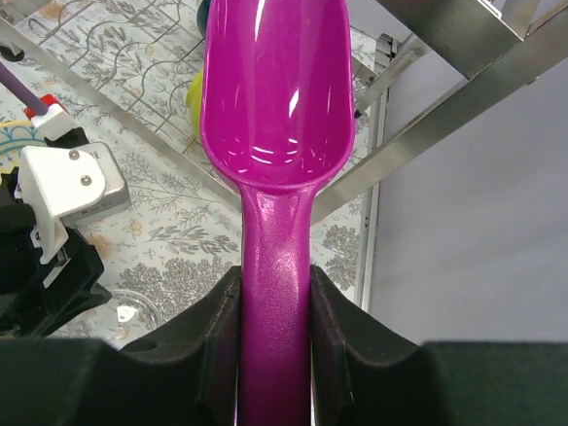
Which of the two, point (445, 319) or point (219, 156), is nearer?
point (219, 156)

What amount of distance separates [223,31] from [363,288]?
0.434 m

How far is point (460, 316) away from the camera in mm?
400

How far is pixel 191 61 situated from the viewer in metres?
0.528

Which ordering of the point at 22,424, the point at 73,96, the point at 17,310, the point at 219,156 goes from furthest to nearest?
the point at 73,96, the point at 17,310, the point at 219,156, the point at 22,424

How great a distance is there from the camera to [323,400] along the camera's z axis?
0.084 meters

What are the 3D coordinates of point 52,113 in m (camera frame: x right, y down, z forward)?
(-0.129, -0.056, 0.212)

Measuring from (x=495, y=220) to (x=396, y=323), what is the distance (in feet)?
0.604

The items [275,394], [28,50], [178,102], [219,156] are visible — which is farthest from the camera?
[178,102]

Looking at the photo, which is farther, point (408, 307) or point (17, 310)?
point (408, 307)

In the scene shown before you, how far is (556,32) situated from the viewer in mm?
159

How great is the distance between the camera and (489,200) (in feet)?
1.335

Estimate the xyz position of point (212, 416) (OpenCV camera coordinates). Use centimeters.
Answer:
(-1.3, 3.7, 6.8)

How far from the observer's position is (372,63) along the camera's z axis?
66.9 centimetres

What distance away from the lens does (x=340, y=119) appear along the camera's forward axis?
148 millimetres

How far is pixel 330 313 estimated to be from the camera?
0.095m

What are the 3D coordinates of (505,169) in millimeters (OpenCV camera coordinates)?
(231, -45, 399)

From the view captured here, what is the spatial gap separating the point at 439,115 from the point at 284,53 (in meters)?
0.108

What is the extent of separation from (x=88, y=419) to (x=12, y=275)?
0.259 m

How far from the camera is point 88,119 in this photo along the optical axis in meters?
0.456

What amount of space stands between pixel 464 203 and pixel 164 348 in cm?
43.9

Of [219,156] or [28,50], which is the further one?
[28,50]

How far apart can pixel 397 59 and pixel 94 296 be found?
1.445ft
